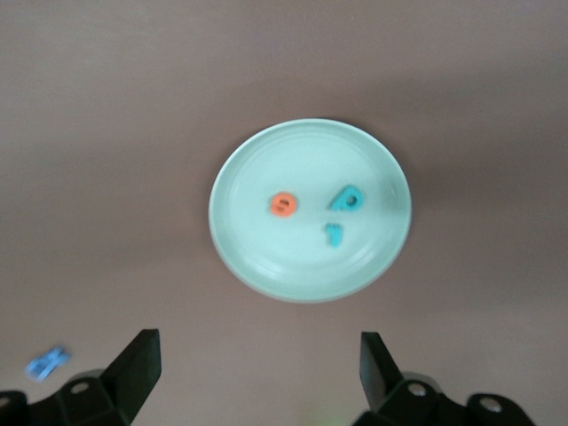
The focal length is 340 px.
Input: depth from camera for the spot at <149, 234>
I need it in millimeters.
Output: 382 millimeters from the camera.
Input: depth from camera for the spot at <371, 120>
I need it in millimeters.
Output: 324 millimeters from the camera.
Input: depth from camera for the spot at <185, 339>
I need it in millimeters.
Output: 449 millimeters from the camera.
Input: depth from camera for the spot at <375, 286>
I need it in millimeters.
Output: 405 millimeters from the camera.
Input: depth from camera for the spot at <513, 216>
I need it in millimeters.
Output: 363 millimeters from the camera.
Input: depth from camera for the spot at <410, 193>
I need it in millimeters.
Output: 355 millimeters from the camera.
